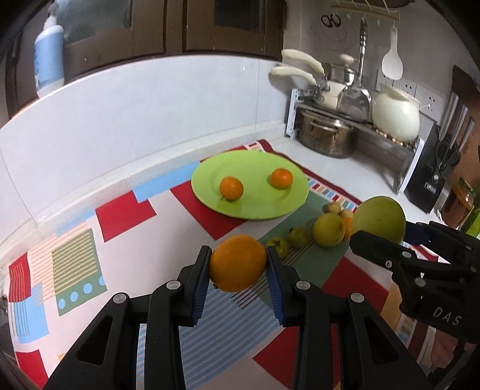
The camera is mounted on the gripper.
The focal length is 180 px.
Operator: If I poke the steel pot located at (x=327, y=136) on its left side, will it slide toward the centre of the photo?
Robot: no
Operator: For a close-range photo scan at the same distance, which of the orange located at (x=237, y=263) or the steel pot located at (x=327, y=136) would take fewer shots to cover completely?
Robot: the orange
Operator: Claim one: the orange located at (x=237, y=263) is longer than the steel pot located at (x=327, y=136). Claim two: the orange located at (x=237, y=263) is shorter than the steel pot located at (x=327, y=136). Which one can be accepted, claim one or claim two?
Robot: claim two
